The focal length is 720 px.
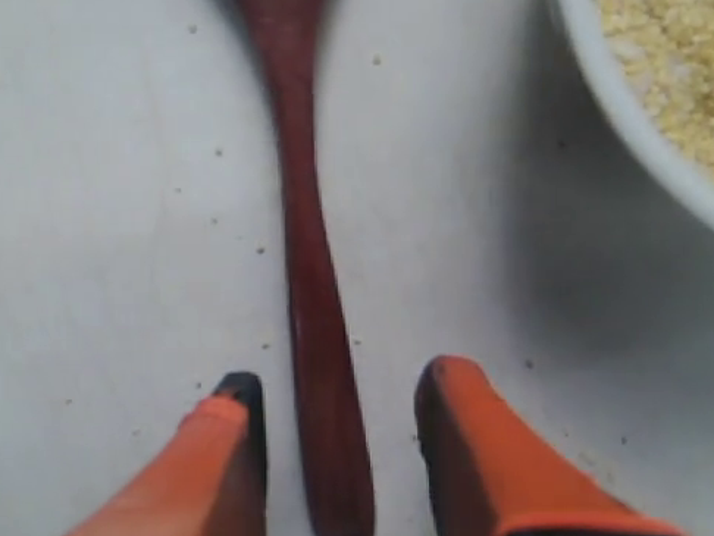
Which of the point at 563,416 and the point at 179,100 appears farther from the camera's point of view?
the point at 563,416

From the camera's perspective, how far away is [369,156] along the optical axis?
158 mm

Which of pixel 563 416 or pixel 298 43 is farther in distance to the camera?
pixel 563 416

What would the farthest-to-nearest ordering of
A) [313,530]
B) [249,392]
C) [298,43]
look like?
[313,530] > [298,43] > [249,392]

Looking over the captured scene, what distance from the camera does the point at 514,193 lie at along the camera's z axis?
16.3 cm

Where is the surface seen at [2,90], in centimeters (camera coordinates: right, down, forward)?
(-7.2, -3.6, 14.5)

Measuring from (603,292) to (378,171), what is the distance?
2.34 inches

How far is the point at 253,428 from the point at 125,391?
64mm

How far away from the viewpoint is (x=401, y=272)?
0.162 m

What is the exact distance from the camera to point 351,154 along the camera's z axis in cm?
15.7

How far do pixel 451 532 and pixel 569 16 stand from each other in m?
0.078

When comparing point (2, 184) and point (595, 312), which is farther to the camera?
point (595, 312)

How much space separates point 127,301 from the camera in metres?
0.155

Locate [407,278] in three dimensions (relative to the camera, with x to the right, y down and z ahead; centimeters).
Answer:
(1.1, 0.2, 16.3)

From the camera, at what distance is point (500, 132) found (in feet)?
0.529

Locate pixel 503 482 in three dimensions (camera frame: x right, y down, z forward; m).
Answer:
(0.017, 0.024, 0.084)

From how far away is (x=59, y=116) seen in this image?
0.148m

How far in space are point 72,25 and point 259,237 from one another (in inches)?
2.27

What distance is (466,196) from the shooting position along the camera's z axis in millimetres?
162

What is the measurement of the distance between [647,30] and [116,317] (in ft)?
0.383

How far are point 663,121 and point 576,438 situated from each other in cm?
8.3

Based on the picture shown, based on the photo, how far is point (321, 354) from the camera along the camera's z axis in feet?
0.514

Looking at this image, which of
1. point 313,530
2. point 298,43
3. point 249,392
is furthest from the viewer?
point 313,530
